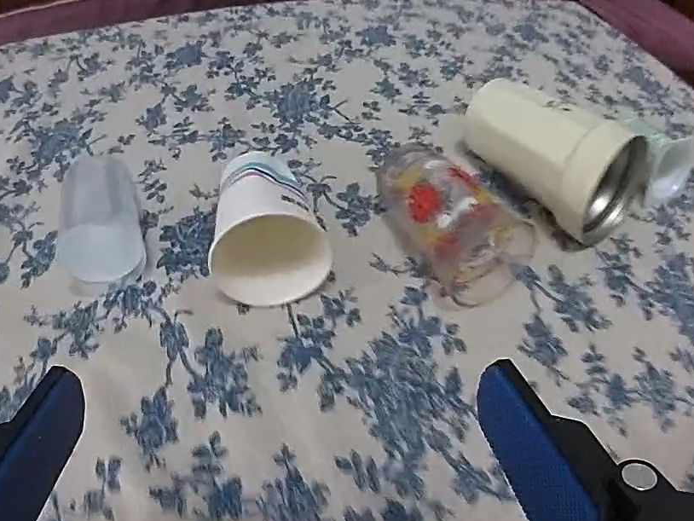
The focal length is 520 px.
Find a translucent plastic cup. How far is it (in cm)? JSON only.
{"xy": [101, 243], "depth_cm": 32.2}
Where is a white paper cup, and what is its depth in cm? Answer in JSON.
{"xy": [271, 251], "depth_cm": 30.5}
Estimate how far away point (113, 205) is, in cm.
32.9
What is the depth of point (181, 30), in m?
0.654
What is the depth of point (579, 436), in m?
0.084
